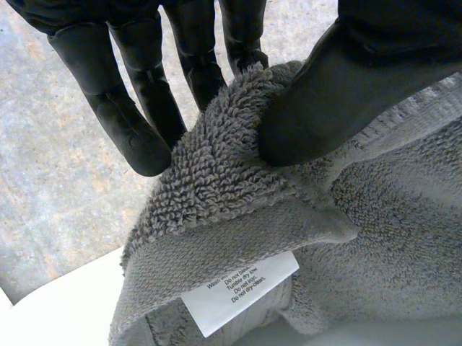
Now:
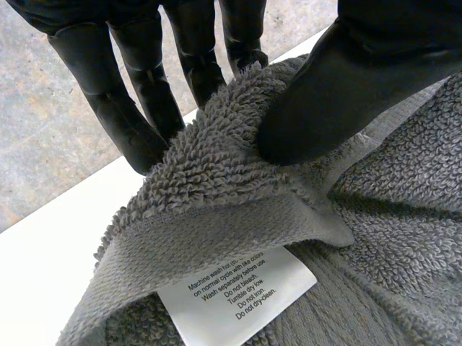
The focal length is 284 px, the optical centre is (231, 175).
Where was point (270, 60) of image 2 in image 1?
hidden
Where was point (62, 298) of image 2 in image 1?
out of view
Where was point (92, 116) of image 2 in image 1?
[138, 193]
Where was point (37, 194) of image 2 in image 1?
[78, 256]
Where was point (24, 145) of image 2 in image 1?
[78, 212]
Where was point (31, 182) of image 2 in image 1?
[76, 244]
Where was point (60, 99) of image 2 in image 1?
[116, 177]
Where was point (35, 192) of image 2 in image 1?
[76, 254]
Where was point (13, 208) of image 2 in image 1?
[55, 266]
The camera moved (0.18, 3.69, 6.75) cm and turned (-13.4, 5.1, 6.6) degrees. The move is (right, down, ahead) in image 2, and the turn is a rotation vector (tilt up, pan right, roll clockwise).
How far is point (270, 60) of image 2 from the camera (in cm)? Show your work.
Match in image 1: hidden, so can't triangulate
Depth by eye ~ 67.1 cm
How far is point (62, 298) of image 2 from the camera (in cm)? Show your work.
Match in image 1: out of view, so can't triangulate
Depth by eye ~ 33.2 cm
